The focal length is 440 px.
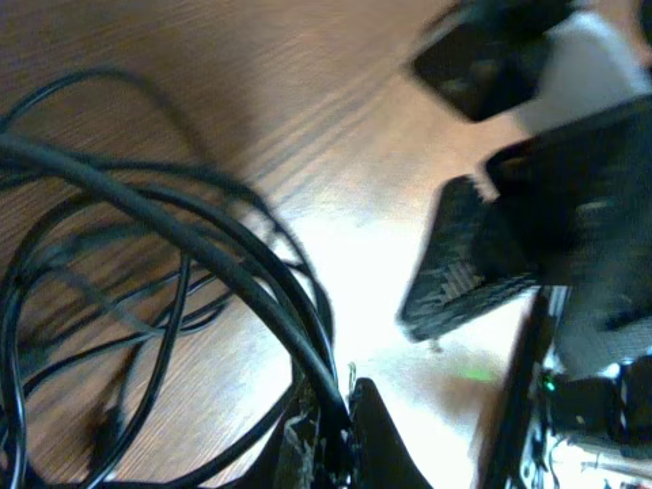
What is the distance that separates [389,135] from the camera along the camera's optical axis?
340mm

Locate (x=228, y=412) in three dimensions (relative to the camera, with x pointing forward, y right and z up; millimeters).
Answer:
(213, -46, -80)

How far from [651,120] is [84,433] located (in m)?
0.217

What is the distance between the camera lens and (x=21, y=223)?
163 mm

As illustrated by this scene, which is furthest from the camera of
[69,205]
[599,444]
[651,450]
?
[599,444]

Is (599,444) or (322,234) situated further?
(599,444)

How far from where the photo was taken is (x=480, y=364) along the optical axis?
0.403m

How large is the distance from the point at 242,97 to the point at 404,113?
163mm

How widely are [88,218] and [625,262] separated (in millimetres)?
190

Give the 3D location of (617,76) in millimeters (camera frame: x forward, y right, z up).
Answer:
(140, 96, 55)

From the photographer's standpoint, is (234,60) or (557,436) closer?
(234,60)

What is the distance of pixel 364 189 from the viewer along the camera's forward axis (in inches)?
12.16

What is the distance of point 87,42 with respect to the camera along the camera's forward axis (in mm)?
188

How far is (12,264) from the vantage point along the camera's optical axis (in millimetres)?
160

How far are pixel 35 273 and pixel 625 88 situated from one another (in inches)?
8.44

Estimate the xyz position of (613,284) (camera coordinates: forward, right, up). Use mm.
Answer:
(122, 83, -12)

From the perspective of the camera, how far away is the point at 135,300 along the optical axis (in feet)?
0.618

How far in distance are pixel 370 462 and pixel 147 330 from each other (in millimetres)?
153

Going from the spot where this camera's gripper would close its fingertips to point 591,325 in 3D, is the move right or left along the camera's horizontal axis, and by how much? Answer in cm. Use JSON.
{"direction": "right", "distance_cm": 7.2}

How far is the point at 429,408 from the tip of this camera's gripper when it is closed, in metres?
0.269

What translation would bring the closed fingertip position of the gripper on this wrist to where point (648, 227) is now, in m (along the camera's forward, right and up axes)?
(0.026, 0.089, 0.039)

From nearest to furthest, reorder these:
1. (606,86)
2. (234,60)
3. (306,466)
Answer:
1. (306,466)
2. (606,86)
3. (234,60)

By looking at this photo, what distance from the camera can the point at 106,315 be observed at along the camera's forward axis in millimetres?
180

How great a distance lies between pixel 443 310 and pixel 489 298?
0.079 feet

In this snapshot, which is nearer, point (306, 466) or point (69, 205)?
point (306, 466)

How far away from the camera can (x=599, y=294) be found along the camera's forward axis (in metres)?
0.121

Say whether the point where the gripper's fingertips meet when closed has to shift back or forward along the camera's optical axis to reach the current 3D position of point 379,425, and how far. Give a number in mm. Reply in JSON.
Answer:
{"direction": "back", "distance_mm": 24}
